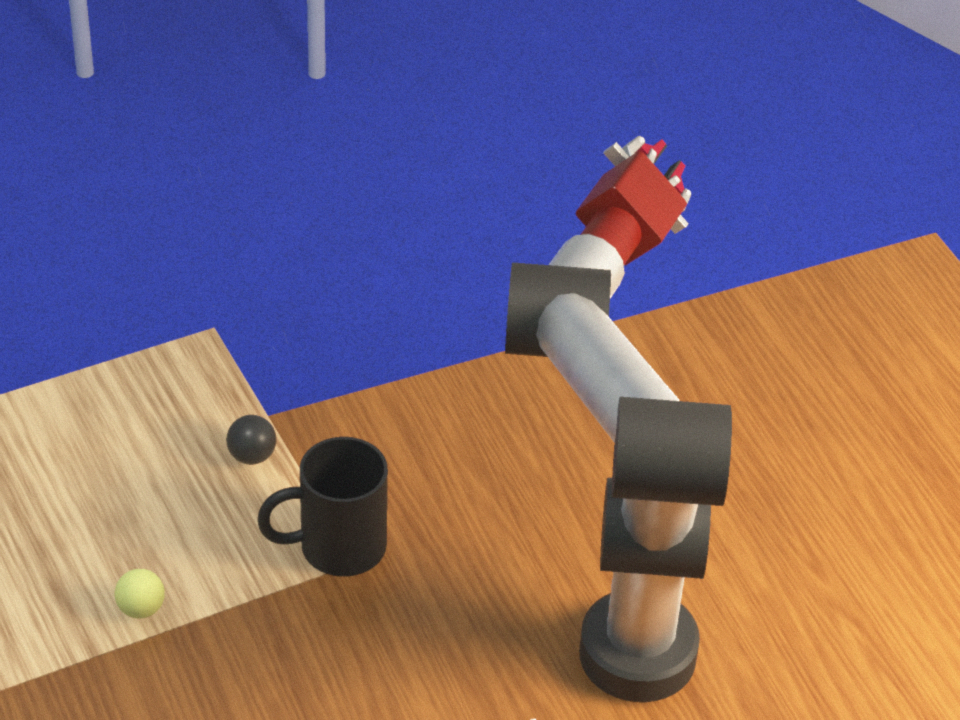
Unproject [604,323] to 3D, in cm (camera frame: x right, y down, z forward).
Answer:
(9.3, -2.7, 176.2)

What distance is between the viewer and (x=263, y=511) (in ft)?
6.22

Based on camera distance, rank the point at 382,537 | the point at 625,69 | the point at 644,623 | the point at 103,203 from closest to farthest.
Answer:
1. the point at 644,623
2. the point at 382,537
3. the point at 103,203
4. the point at 625,69

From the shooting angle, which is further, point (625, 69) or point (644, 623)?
point (625, 69)

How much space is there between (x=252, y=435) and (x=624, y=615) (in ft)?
1.23

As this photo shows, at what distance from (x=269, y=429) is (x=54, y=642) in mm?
262

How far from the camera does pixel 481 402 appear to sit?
6.839ft

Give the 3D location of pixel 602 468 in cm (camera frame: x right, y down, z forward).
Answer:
(10.6, 9.4, 203.4)

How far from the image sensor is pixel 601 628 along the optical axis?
6.117 ft

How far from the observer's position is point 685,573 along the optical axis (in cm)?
176.0

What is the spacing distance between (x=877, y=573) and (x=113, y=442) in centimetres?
65.9

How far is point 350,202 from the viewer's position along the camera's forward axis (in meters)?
3.67

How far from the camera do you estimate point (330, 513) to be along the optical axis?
188.2 cm

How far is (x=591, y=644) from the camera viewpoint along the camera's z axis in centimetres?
185.3

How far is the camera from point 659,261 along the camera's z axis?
3.60m

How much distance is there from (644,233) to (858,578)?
339 millimetres

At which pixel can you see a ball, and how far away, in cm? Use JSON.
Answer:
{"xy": [251, 439], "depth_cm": 199.0}
